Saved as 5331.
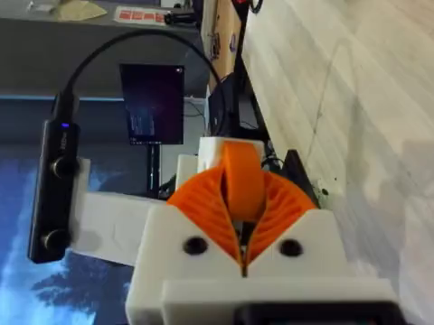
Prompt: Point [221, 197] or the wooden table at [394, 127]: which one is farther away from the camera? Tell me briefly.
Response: The wooden table at [394, 127] is more distant.

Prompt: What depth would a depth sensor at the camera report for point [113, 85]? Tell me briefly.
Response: 124.7 inches, roughly.

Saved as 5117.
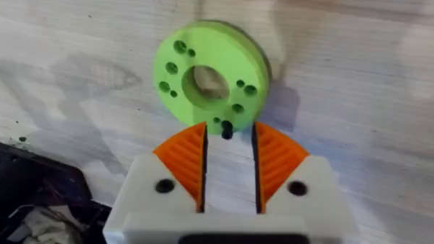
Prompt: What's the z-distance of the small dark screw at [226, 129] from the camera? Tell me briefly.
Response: 8.0 inches or so.

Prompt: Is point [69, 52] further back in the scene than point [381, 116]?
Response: Yes.

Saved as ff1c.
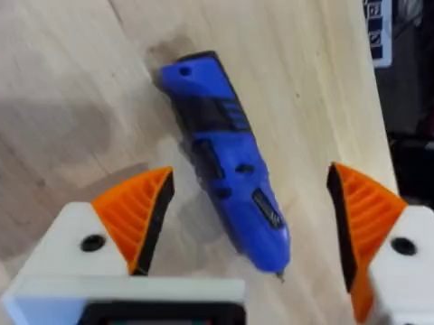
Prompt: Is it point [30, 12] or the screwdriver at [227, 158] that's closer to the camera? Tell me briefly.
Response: It's point [30, 12].

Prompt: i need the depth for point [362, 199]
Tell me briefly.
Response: 6.4 inches.

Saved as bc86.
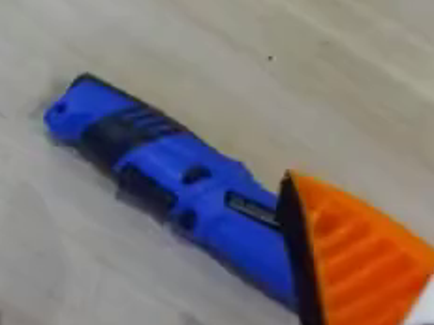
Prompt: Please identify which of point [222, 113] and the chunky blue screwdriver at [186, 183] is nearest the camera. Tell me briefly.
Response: Going with the chunky blue screwdriver at [186, 183].

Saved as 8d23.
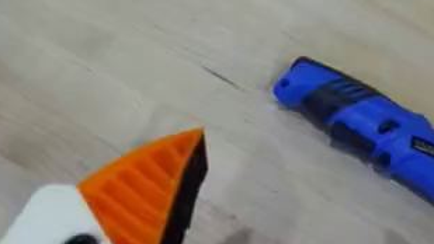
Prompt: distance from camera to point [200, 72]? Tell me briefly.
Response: 16.8 inches from the camera.

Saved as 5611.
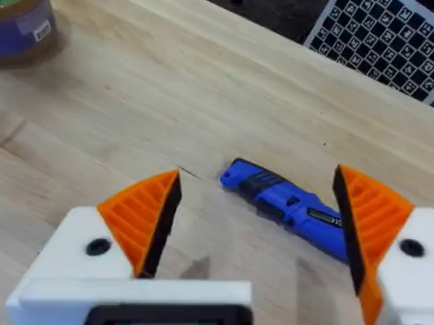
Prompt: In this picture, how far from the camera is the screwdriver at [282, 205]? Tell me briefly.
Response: 15.3 inches, roughly.

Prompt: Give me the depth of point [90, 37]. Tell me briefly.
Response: Somewhere near 21.4 inches.

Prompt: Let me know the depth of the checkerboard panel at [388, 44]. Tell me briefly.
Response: About 52.9 inches from the camera.

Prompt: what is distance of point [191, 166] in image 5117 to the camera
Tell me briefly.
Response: I'd estimate 6.5 inches.

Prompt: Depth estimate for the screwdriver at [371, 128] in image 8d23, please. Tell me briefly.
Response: It's 14.4 inches away.

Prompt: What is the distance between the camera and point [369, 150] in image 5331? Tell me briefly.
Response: Point [369, 150] in image 5331 sits about 12.6 inches away.

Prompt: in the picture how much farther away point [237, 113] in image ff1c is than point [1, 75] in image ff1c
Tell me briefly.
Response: Looks like 2.5 inches.

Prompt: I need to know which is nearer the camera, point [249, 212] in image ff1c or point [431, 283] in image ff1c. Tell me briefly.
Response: It looks like point [431, 283] in image ff1c is nearer.

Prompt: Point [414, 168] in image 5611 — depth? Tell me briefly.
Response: That's 18.5 inches.

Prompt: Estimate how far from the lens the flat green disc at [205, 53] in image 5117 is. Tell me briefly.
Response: Close to 7.1 inches.

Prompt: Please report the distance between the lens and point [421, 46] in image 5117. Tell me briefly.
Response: 6.1 inches or so.

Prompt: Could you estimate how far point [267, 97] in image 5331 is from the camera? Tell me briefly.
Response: About 25.2 inches.

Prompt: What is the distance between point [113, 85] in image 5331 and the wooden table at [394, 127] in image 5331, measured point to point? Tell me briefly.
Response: Looks like 125.0 inches.

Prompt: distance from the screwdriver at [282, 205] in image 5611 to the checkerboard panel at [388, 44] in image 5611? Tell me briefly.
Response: Roughly 50.3 inches.

